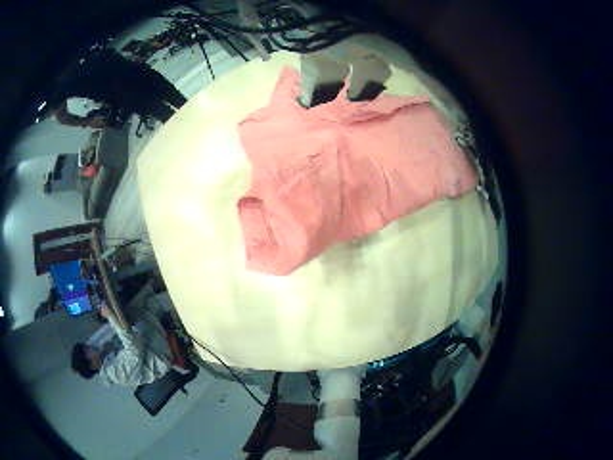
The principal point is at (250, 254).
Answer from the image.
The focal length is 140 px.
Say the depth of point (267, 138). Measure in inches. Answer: It's about 7.1 in away.
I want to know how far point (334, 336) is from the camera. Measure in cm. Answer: Maybe 22.9 cm.
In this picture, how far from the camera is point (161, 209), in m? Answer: The camera is 0.345 m from point (161, 209).
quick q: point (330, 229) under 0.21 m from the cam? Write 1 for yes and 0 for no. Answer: 1
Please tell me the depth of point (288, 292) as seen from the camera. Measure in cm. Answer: Depth: 25.0 cm.
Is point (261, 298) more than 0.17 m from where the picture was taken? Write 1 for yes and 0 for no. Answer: 1
